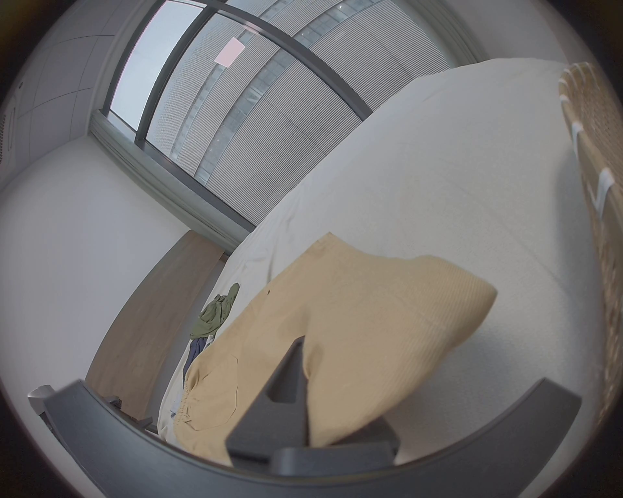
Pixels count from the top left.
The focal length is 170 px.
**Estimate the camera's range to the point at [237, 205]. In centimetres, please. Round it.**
154 centimetres

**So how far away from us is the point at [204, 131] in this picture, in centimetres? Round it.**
113 centimetres

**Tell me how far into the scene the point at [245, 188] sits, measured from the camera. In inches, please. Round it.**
57 inches

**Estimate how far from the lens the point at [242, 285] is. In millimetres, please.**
538 millimetres

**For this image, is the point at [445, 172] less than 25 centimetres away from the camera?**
yes

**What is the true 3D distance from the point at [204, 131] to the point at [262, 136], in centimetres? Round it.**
55 centimetres

